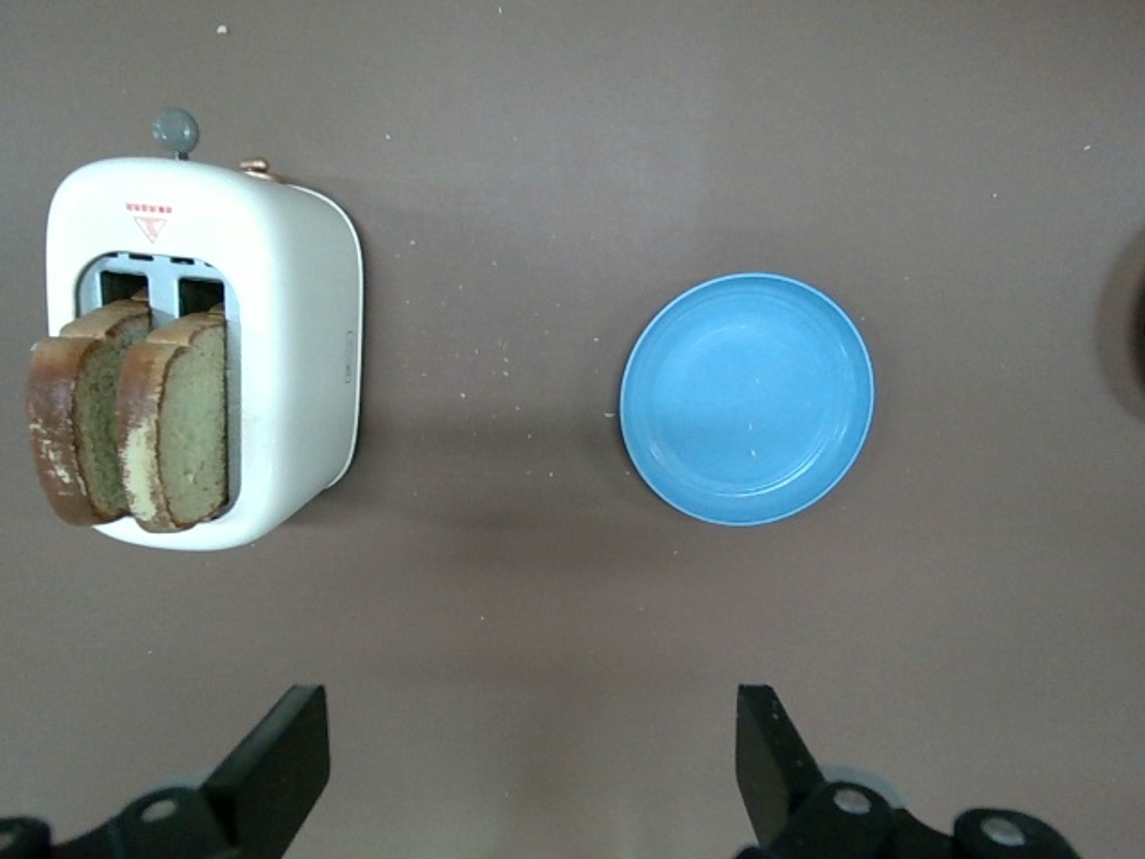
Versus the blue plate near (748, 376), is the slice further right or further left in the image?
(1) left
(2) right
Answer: 1
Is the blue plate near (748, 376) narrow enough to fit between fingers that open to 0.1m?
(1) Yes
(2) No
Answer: 2
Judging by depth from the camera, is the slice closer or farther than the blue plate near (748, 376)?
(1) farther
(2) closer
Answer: 2
